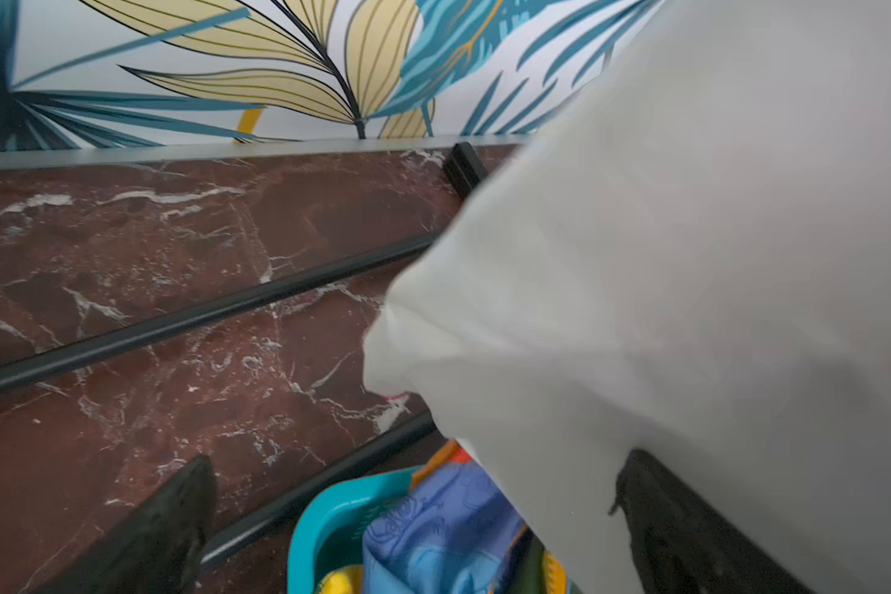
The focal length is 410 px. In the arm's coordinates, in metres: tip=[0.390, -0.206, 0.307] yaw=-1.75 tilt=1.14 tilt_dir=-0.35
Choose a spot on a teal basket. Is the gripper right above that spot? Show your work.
Teal basket: at (340, 513)
Where the gripper would land: (306, 524)
Offset right in the image ~ 0.019 m
Offset up in the image ~ 0.006 m
Image right, in the arm's axes = (cos(yaw), sin(yaw)) = (cos(-1.75), sin(-1.75)) = (-0.178, -0.984)
Image up, in the arm's axes = (-sin(yaw), cos(yaw)) = (0.984, -0.178)
Move = offset right * image right + offset up * image up = 0.019 * (-0.178, -0.984) + 0.006 * (0.984, -0.178) = (0.003, -0.020) m
New position = tip + move = (0.390, -0.206) + (0.003, -0.020) = (0.393, -0.226) m
Distance to move = sqrt(0.003**2 + (-0.020)**2) = 0.02022 m
Lined up (within 0.02 m)? 0.02022 >= 0.02, so no
